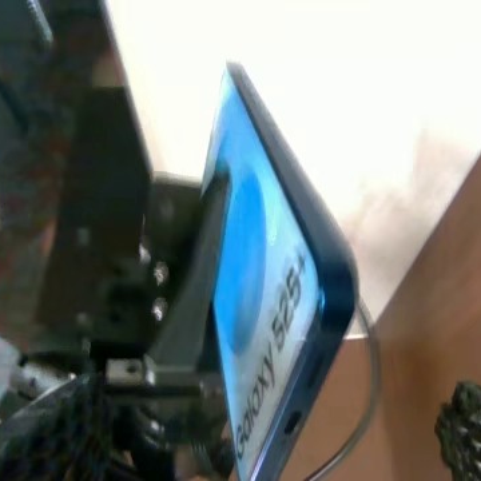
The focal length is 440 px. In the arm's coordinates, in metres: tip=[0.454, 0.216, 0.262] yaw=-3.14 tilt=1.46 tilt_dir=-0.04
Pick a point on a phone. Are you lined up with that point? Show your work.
Phone: pixel (286, 291)
Going straight down, the gripper lands at: (288, 397)
Error right in the picture ≈ -0.013 m
Error up in the picture ≈ 0.019 m
Picture right, in the arm's axes = (cos(yaw), sin(yaw)) = (cos(-3.14), sin(-3.14)) = (-1.000, -0.002)
Picture up, in the arm's axes = (-sin(yaw), cos(yaw)) = (0.002, -1.000)
Move = error right × picture right + error up × picture up = -0.013 × (-1.000, -0.002) + 0.019 × (0.002, -1.000) = (0.013, -0.019) m
Target = tip + move = (0.454, 0.216) + (0.013, -0.019) = (0.467, 0.197) m
Distance to move = √(0.013² + (-0.019)²) = 0.023 m
Lined up (within 0.02 m)? 0.023 ≥ 0.02, so no
